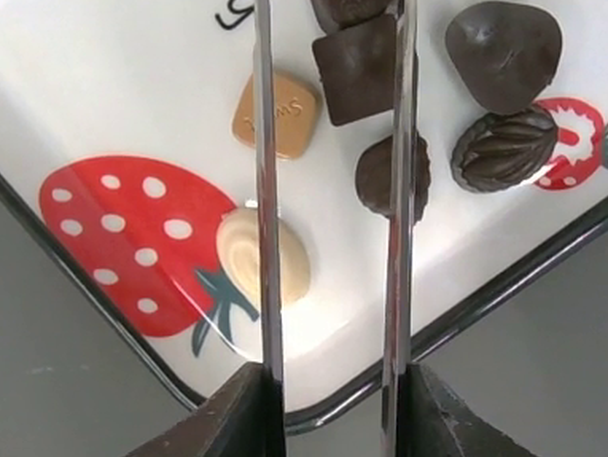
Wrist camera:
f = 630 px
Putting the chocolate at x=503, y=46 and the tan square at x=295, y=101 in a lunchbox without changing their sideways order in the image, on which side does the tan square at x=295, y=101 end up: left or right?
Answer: left
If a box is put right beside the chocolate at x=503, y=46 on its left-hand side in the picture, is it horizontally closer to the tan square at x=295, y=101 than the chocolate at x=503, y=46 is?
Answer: yes
